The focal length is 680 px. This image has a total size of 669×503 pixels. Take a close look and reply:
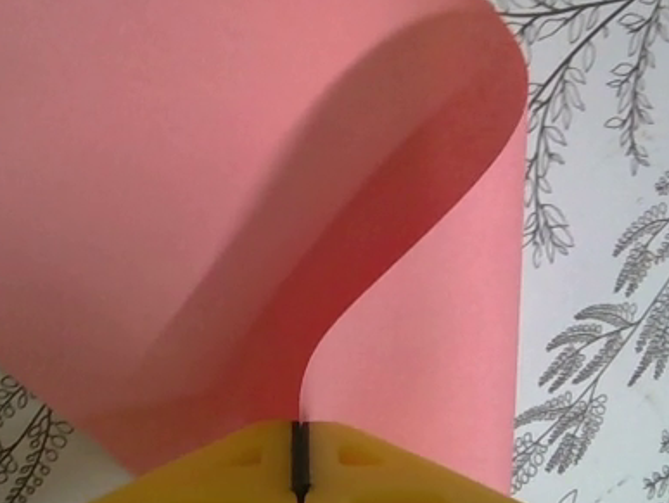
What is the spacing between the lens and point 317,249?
0.374ft

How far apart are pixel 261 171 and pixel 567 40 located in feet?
0.232

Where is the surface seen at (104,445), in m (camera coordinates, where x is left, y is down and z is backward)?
(0.035, 0.029, -0.102)

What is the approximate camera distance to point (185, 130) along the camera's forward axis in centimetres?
10.1

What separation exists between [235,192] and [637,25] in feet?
0.315

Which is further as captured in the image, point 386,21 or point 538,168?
point 538,168

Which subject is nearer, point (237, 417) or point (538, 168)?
point (237, 417)

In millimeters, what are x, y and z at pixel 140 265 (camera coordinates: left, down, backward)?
(29, 2, -100)

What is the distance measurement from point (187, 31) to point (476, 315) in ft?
0.242

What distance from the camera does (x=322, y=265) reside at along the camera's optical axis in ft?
0.376

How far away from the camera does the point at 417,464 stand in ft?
0.256

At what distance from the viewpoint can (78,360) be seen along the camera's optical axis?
9.8 cm

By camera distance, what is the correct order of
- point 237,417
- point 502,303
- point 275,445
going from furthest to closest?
1. point 502,303
2. point 237,417
3. point 275,445

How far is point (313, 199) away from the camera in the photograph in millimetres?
113

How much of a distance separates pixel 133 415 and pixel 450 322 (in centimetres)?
5.9

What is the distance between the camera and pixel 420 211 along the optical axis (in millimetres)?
121

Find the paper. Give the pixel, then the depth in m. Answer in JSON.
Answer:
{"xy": [75, 104], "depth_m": 0.093}

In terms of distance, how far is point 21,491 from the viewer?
9.8 cm
